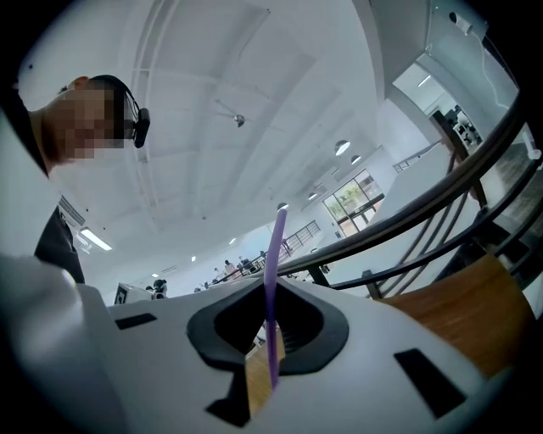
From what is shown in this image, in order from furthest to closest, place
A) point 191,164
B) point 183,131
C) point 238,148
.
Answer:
point 238,148 > point 191,164 > point 183,131

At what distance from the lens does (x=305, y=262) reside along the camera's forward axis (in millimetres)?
730

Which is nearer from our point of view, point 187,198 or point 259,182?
point 187,198

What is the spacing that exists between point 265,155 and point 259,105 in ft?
5.712

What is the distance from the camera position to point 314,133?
3.939 m

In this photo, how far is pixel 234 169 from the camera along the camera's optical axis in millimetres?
3869

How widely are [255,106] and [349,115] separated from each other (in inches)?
148.09

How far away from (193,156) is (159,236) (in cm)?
359.0

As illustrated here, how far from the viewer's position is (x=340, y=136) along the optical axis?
14.438ft

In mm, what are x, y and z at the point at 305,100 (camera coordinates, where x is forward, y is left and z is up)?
(2654, -963, 3108)

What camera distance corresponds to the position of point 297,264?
2.546 ft

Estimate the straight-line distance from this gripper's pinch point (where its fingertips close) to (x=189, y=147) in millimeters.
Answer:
3238

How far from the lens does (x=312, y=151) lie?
476.8 cm

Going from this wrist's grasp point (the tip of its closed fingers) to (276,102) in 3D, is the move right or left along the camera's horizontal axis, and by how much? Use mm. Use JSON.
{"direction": "right", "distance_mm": 159}

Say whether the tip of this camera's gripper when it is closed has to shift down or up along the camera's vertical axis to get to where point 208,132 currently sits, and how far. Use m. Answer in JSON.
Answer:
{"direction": "up", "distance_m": 1.851}

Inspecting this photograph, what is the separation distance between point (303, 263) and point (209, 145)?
313.6 cm

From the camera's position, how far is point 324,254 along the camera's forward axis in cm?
62.6

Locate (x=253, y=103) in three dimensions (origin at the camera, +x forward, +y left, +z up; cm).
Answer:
(222.9, 35.5, 244.4)

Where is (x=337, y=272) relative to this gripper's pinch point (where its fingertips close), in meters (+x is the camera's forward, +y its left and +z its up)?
(2.132, -1.335, -1.046)

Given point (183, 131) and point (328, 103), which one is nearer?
point (183, 131)

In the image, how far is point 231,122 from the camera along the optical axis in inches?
94.28

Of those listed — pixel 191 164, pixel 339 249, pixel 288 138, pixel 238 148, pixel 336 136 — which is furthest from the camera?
pixel 336 136

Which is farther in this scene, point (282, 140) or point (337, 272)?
point (282, 140)

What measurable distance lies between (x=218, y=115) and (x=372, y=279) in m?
3.223

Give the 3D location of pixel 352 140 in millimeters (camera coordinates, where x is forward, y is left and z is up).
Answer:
(4758, -3788, 3508)

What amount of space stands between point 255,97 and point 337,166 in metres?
5.699

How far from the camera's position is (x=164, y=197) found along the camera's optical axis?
2985 mm
